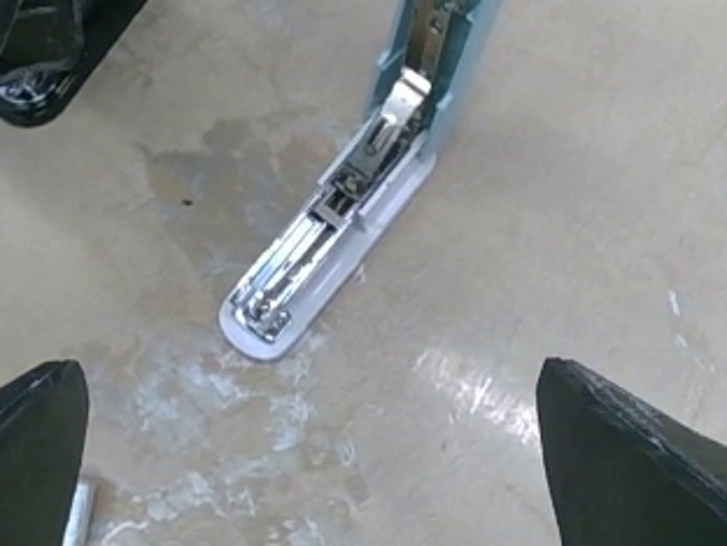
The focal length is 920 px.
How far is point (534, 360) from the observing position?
1.087ft

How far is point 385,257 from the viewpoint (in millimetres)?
344

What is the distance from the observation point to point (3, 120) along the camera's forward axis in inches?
14.48

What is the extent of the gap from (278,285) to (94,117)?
11.0 cm

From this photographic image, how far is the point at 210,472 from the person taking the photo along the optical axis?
330 millimetres

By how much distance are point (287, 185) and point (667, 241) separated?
14.2cm

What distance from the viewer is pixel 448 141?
35.3cm

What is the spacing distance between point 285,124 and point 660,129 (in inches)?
5.61

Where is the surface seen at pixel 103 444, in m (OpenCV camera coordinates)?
(-0.096, 0.063, 0.335)

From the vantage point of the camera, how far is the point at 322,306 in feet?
1.110

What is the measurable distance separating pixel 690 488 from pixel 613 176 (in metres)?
0.267

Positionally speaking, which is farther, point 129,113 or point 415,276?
point 129,113

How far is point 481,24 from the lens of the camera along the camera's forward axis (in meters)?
0.282

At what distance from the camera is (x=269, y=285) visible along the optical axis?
13.04 inches

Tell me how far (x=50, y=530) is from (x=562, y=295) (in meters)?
0.241

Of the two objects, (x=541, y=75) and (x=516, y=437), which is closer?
(x=516, y=437)

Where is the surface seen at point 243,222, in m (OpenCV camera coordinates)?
(-0.046, -0.019, 0.352)

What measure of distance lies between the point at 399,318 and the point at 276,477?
7.3 centimetres

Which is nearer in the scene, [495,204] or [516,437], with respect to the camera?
[516,437]

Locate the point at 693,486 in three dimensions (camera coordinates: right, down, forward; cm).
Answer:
(3.3, 2.1, 9.3)

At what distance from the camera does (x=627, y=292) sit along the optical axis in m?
0.335
